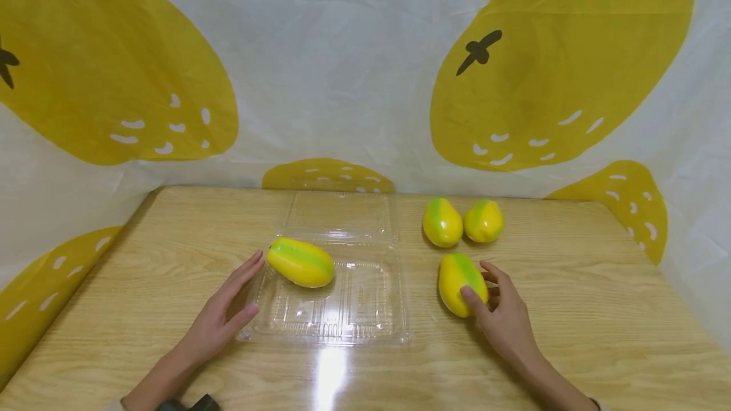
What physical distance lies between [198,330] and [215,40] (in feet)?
1.344

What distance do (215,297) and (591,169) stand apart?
0.691 meters

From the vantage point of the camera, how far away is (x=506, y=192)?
0.580 meters

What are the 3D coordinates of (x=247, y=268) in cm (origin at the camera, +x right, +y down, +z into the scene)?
(-16.5, 10.5, 39.4)

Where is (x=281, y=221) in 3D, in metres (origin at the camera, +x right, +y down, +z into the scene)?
(-0.154, 0.038, 0.529)

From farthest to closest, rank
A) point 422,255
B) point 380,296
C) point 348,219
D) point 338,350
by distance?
point 348,219 → point 422,255 → point 380,296 → point 338,350

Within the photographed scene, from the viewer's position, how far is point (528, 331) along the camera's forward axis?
0.347 meters

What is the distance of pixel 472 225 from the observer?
472mm

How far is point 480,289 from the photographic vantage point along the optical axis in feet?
1.243

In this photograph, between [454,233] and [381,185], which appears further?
[381,185]

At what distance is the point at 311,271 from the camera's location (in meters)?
0.402

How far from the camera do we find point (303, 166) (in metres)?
0.539

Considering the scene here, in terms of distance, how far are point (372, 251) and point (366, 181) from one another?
0.559 ft

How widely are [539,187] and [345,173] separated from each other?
40.6 cm

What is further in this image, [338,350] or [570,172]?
[570,172]

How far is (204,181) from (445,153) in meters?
0.496

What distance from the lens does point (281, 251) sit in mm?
393

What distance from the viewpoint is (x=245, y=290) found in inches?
14.70

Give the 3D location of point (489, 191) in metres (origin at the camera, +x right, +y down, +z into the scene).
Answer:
(0.280, -0.031, 0.577)

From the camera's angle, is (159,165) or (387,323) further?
(159,165)

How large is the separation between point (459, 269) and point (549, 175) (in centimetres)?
30.7

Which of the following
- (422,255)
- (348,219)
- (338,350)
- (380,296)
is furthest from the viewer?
(348,219)

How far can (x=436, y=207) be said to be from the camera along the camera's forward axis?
0.506 meters
